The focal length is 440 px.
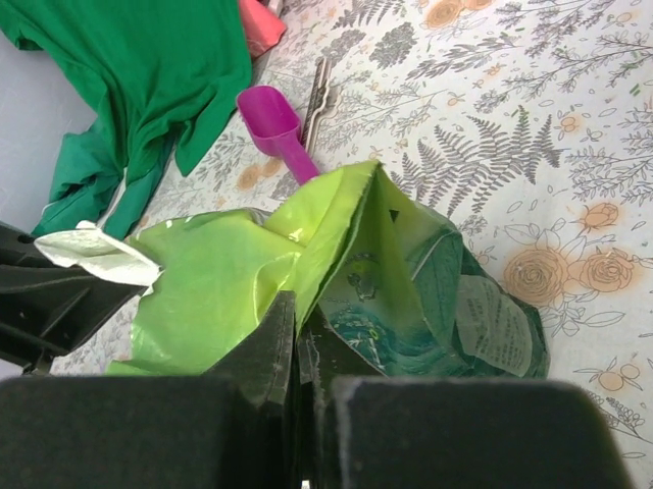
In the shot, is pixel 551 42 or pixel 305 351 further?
pixel 551 42

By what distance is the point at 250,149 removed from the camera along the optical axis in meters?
0.587

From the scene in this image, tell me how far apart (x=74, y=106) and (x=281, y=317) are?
85.2cm

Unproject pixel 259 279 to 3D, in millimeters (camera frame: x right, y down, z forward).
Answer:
(-24, 12, 154)

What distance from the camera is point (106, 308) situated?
0.276 meters

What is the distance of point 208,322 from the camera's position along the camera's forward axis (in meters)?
0.164

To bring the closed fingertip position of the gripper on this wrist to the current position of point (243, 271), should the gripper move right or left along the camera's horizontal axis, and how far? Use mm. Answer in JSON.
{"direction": "left", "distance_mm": 21}

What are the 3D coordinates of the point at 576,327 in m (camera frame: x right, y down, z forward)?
(0.155, 0.052, 0.281)

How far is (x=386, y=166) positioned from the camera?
0.431 metres

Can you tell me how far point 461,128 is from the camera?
398 millimetres

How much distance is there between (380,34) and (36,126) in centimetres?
61.0

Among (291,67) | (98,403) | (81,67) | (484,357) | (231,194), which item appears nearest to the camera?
(98,403)

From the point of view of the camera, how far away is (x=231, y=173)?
1.940ft

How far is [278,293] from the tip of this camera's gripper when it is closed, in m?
0.011

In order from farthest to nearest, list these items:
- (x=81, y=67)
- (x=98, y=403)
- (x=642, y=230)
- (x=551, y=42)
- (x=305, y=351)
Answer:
(x=81, y=67), (x=551, y=42), (x=642, y=230), (x=305, y=351), (x=98, y=403)

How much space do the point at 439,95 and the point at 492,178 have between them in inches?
4.61

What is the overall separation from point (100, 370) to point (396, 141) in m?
0.492

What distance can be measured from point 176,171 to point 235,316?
1.935 feet

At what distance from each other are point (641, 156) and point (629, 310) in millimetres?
106

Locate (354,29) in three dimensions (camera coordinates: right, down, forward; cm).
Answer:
(3.4, -27.3, 56.1)

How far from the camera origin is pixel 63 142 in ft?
2.353

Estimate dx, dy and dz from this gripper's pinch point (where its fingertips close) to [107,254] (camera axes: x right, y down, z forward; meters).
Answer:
(-0.114, -0.015, 0.093)

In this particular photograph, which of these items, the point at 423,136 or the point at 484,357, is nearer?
the point at 484,357

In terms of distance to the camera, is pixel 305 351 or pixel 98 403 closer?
pixel 98 403

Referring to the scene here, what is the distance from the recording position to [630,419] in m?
0.248

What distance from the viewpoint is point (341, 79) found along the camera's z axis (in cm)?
53.2

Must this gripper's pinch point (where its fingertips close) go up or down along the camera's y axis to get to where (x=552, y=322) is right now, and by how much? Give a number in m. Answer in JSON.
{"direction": "down", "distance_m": 0.030}
